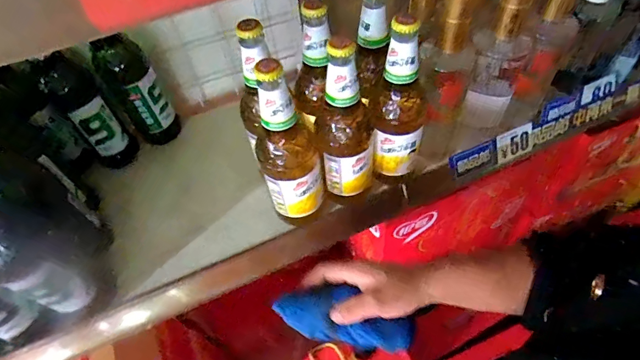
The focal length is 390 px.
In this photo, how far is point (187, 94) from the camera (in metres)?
0.687

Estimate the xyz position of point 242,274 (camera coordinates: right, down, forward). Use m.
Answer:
(-0.104, 0.128, 0.523)

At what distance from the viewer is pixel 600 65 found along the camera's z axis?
55.6 centimetres

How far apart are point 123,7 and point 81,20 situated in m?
0.024

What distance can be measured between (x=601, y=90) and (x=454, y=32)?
13.31 inches

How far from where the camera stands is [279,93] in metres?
0.379

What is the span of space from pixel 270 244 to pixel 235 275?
61 mm

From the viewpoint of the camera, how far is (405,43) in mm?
395

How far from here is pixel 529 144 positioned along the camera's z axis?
1.924ft

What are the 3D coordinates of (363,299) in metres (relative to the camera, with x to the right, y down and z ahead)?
(0.045, 0.123, 0.393)

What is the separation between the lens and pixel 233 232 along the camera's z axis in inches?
21.84

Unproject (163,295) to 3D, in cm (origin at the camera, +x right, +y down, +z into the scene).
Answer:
(-19.8, 14.7, 49.2)

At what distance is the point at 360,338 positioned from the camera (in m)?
0.398

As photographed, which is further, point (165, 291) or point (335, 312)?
point (165, 291)

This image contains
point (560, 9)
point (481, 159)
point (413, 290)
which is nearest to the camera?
point (413, 290)

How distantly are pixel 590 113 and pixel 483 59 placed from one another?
0.863 feet

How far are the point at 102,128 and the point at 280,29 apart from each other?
317 mm

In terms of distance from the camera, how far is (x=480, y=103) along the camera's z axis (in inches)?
21.21

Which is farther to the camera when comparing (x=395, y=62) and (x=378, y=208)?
(x=378, y=208)

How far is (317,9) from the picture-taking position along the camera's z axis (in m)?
0.413

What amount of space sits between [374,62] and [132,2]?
31.7 centimetres

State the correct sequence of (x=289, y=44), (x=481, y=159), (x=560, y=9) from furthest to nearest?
(x=289, y=44) → (x=481, y=159) → (x=560, y=9)

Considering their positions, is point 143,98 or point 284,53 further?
point 284,53
